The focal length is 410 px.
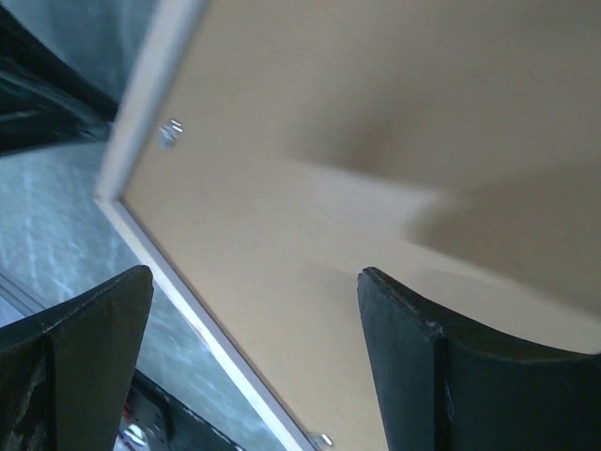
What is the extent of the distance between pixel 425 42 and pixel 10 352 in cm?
14.5

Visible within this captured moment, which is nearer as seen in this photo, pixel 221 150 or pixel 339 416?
pixel 221 150

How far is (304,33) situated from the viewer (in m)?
0.162

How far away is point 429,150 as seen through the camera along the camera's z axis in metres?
0.154

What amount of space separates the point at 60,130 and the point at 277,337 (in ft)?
0.574

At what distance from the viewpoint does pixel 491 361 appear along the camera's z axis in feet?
0.210

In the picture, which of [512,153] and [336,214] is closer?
[512,153]

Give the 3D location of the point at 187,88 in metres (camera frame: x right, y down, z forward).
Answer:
(-0.058, -0.070, 0.204)

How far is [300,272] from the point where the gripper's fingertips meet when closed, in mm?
65

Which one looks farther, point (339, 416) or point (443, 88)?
point (339, 416)

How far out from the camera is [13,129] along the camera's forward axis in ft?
0.692

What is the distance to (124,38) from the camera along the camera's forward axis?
0.229 m

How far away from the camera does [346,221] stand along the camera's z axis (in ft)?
0.604

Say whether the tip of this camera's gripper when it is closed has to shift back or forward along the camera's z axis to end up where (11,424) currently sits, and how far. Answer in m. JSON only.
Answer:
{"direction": "back", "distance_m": 0.083}

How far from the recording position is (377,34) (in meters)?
0.147

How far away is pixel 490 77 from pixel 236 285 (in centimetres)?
17.0

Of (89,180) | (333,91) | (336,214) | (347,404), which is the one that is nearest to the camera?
(333,91)

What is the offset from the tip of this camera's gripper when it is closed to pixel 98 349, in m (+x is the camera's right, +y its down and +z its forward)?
(-0.034, 0.013, -0.049)

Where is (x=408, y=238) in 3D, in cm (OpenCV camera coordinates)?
(4.4, 0.5, 17.2)

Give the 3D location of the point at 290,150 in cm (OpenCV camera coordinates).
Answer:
(-0.5, -3.4, 18.5)

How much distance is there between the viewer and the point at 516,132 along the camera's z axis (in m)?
0.137

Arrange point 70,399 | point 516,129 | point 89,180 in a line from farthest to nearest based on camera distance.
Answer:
point 89,180 > point 516,129 > point 70,399

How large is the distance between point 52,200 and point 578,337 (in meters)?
0.402

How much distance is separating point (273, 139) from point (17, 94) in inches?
5.51

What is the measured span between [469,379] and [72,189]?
1.149 feet

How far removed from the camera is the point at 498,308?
16.4 cm

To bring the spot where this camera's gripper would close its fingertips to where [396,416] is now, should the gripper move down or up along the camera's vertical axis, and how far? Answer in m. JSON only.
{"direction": "down", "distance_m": 0.032}
